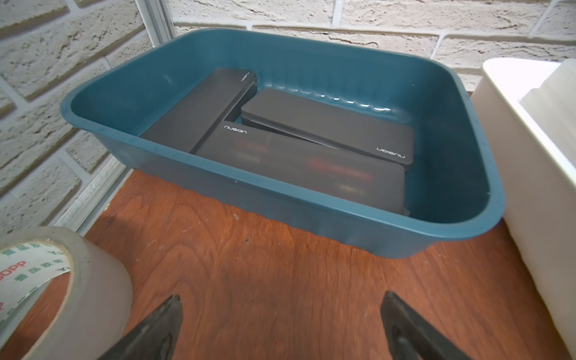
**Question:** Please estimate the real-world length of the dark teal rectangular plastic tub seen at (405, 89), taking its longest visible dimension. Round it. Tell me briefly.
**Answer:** Lengthwise, the dark teal rectangular plastic tub seen at (405, 89) comes in at around 35 cm.

